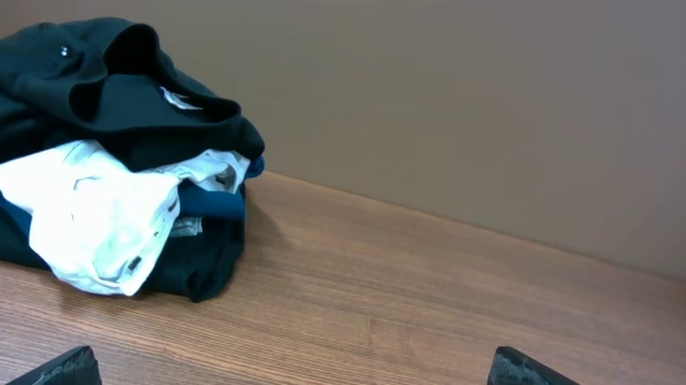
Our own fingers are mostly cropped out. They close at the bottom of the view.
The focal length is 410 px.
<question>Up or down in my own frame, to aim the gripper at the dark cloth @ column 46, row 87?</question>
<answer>Up</answer>
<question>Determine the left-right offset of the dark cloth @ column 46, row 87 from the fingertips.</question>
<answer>Left: 7.0 inches</answer>
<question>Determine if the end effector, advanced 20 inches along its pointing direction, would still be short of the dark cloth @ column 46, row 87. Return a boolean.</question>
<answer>False</answer>
